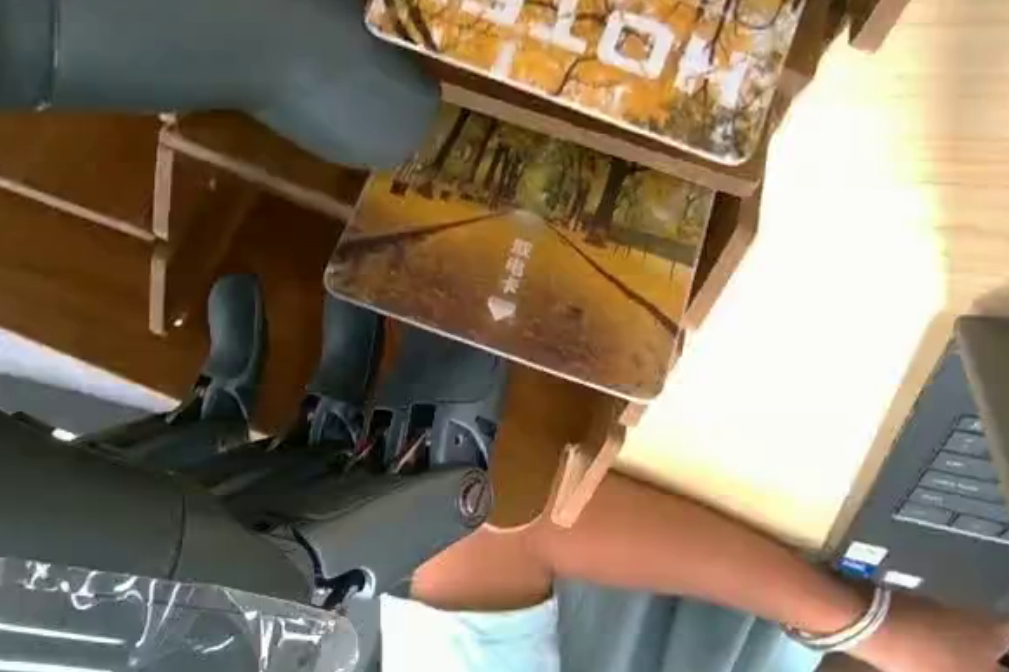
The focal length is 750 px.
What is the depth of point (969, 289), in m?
0.246
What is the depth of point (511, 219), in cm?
12.6
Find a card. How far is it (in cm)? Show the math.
Location: (518, 242)
Opposite edges: (365, 190), (687, 300)
Size in the image = sqrt((687 - 365)**2 + (300 - 190)**2) = 340 px
True size ~ 5.6 cm
Depth = focal length * true size / size in the image = 750 * 5.6 / 340 = 12.4 cm
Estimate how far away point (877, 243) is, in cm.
24.5
